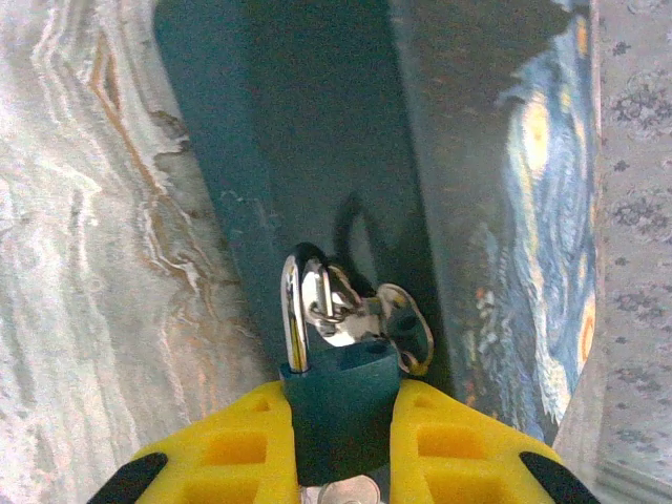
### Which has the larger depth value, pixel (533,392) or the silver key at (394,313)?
Pixel (533,392) is further away.

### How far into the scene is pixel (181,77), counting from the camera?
The camera is 109 mm from pixel (181,77).

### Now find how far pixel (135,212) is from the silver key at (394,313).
Roughly 79 mm.

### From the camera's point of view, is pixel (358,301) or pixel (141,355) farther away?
Pixel (141,355) sits farther back.

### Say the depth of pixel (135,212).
Estimated at 117 mm.

